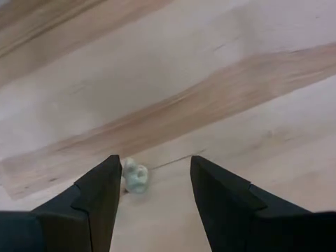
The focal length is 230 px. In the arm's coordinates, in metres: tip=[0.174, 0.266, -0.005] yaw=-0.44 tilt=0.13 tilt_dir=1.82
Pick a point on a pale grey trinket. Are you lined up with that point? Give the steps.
Pale grey trinket: pixel (136, 176)
Where the gripper would land: (158, 166)
Offset right in the picture: about -0.010 m
Offset up in the picture: about -0.006 m
Picture right, in the arm's axes = (cos(yaw), sin(yaw)) = (cos(-0.44), sin(-0.44)) = (0.905, -0.426)
Picture up, in the arm's axes = (-sin(yaw), cos(yaw)) = (0.426, 0.905)
Move = offset right * picture right + offset up * picture up = -0.010 * (0.905, -0.426) + (-0.006) * (0.426, 0.905) = (-0.012, -0.001) m
Target = tip + move = (0.174, 0.266) + (-0.012, -0.001) = (0.162, 0.265) m
Length of the move = sqrt((-0.012)^2 + (-0.001)^2) = 0.012 m
Lined up (within 0.02 m)? 0.012 < 0.02, so yes
